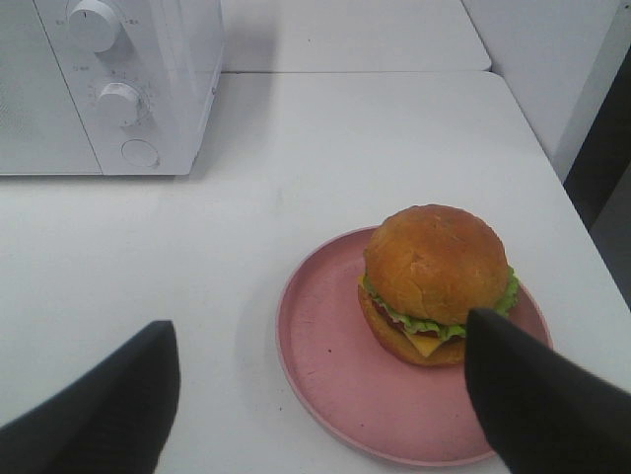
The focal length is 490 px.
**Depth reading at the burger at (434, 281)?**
around 333mm

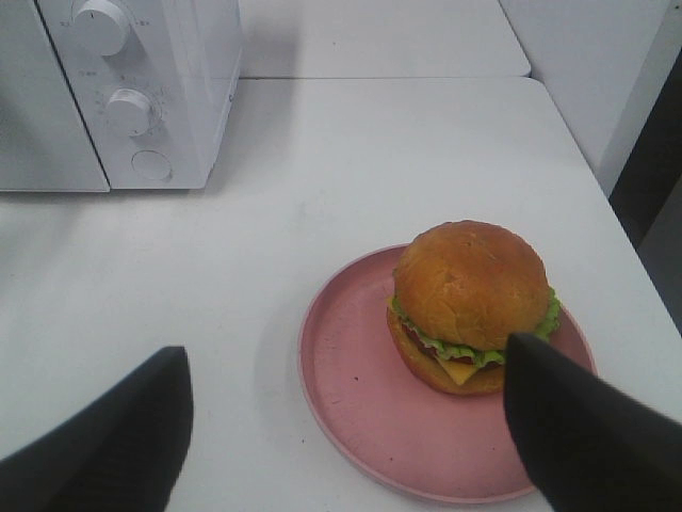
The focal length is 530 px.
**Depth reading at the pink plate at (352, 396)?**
around 383mm

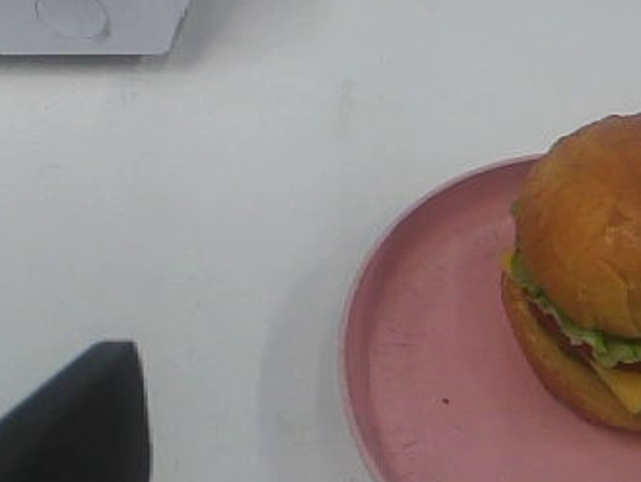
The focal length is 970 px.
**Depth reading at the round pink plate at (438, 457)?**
around 382mm

